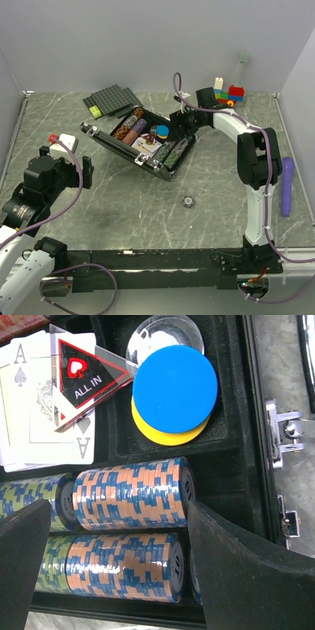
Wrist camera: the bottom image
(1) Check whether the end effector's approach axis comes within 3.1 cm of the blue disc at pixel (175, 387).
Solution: no
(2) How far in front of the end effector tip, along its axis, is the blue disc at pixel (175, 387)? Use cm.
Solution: 6.0 cm
